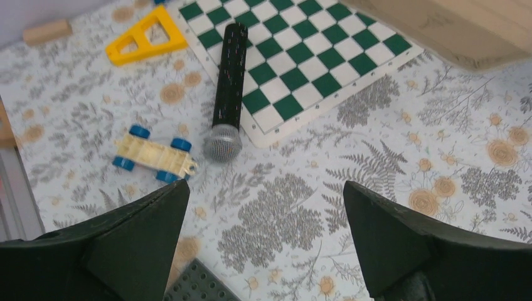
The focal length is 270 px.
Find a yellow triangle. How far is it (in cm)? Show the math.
Pixel: (133, 36)
Edge pixels: (115, 64), (174, 25)
Size in the image = √((174 − 115)² + (64 − 25)²) = 71 px
Actual size ≈ 12.0 cm
Distance from the camera = focal length × actual size / size in the image = 270 × 12.0 / 71 = 45.6 cm
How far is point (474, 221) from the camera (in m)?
0.361
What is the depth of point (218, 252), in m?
0.356
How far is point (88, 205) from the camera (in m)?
0.379
